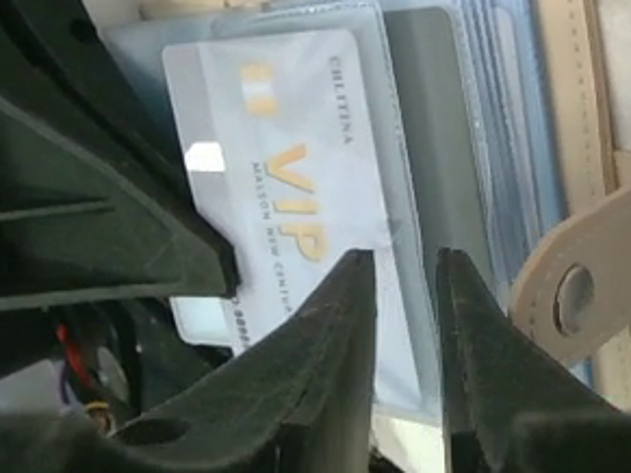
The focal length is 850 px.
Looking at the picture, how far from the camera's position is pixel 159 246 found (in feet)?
0.696

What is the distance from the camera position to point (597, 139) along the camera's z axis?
14.5 centimetres

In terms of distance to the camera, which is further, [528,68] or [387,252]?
[387,252]

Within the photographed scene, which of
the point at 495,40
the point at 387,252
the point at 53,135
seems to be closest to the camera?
the point at 495,40

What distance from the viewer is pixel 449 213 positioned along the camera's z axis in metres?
0.171

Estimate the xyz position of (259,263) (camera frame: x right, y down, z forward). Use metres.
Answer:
(-0.013, 0.006, 0.204)

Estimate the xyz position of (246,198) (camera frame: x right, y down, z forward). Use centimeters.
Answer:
(-1.5, -0.9, 19.8)

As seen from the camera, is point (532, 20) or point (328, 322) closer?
point (328, 322)

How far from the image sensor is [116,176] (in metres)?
0.209

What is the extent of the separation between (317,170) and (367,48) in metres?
0.029

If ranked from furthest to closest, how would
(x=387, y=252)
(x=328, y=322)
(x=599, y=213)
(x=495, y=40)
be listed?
(x=387, y=252)
(x=495, y=40)
(x=599, y=213)
(x=328, y=322)

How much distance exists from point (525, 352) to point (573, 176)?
0.218 feet

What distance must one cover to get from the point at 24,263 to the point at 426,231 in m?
0.121

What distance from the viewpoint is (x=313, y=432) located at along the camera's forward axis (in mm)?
81

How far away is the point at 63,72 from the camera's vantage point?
0.734ft

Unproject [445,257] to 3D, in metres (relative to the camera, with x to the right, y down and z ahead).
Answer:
(0.021, 0.003, 0.135)

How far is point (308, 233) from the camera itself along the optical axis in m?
0.189

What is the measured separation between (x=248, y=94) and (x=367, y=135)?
32mm

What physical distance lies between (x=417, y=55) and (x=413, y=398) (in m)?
0.076

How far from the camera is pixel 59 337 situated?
48.2cm

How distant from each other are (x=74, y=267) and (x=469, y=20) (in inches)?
5.11

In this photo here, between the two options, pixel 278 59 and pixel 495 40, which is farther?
pixel 278 59

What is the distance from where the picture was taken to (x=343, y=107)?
0.171 metres
